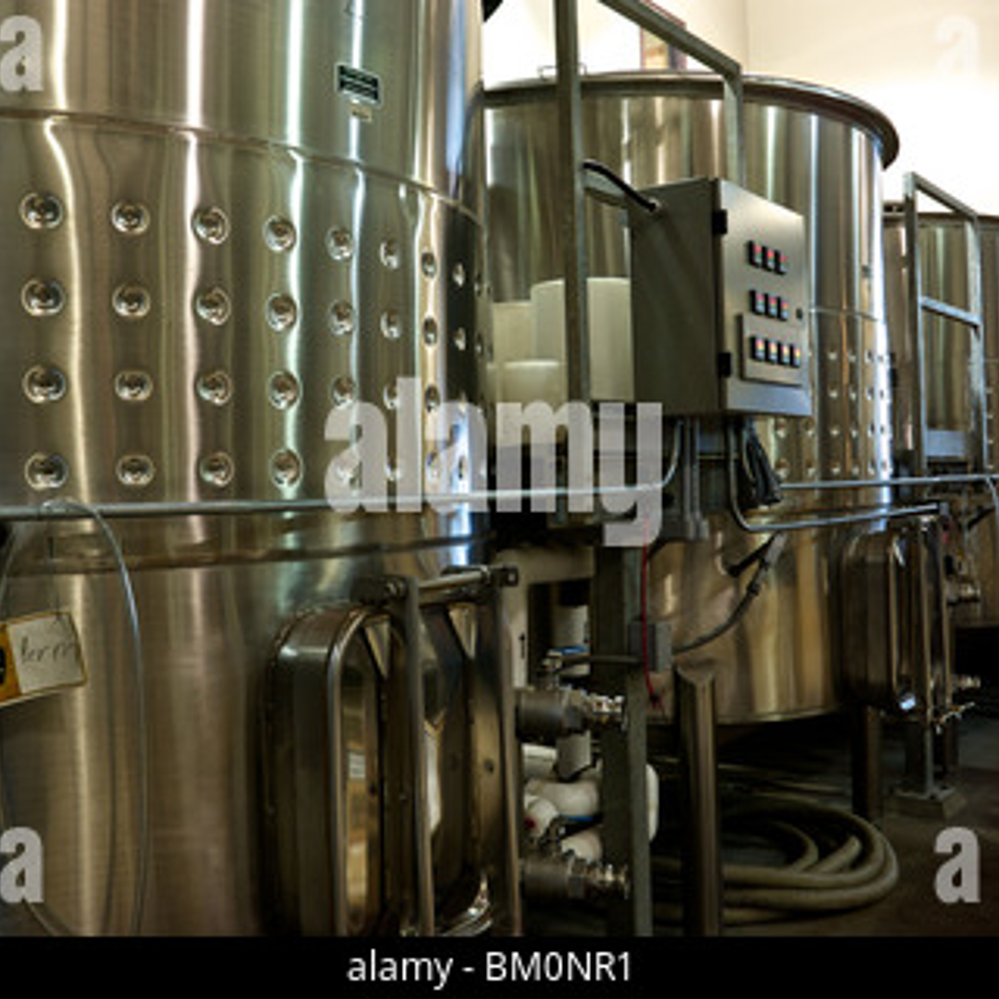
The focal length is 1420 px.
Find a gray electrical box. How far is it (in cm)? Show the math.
Pixel: (719, 304)
Edges: (697, 182), (741, 413)
Size in the image = sqrt((741 - 697)^2 + (413 - 182)^2) = 235 px
Real size ≈ 75.0 cm
Distance from the camera = focal length * real size / size in the image = 1420 * 75.0 / 235 = 453.2 cm
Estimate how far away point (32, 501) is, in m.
3.216
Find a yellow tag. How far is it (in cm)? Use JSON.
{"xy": [26, 660], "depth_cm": 318.5}
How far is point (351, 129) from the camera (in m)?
3.552
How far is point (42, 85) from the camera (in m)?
3.231
